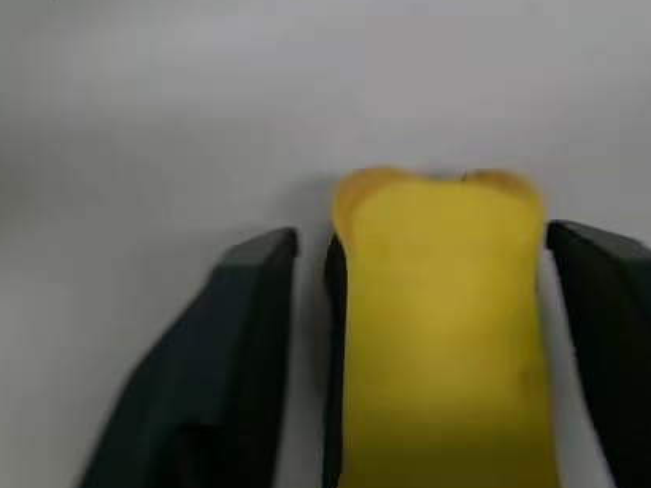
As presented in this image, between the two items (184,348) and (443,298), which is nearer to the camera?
(184,348)

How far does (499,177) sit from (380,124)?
3.1 centimetres

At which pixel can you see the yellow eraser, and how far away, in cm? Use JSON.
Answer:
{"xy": [439, 353], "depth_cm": 9.8}

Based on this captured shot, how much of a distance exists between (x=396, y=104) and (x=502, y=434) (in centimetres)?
7.5

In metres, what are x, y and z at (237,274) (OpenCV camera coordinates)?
(-0.011, 0.004, 0.082)

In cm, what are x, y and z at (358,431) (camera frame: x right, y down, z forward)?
(0.5, 2.7, 9.4)

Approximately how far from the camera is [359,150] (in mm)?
136

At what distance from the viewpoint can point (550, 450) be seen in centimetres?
9.4

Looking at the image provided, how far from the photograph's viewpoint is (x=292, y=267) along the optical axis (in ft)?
0.347

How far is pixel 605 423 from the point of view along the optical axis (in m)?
0.087

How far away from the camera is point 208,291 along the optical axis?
0.079 meters

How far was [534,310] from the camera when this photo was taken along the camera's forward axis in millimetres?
105

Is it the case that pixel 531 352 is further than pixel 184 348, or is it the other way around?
pixel 531 352

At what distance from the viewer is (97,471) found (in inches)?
2.54

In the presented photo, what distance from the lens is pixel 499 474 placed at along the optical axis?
0.091 meters
